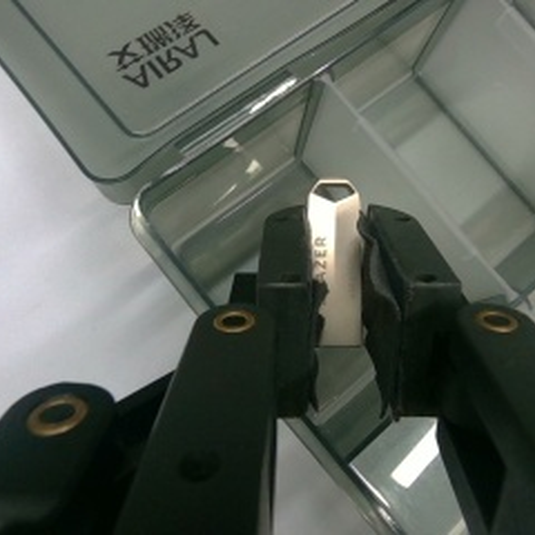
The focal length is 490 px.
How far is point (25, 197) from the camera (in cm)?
13.1
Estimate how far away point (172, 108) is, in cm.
12.1
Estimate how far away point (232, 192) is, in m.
0.14
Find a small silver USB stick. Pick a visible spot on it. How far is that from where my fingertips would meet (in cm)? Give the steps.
Where the fingertips would meet: at (324, 246), depth: about 10.8 cm
Small silver USB stick: at (331, 261), depth: about 9.5 cm
Ahead = object depth - fingertip depth = 9.5 - 10.8 = -1.3 cm
Right of the fingertips: about 0.1 cm
Down from the fingertips: about 0.3 cm
Total distance = sqrt(ahead^2 + right^2 + down^2) = sqrt((-1.3)^2 + 0.1^2 + 0.3^2) = 1.3 cm
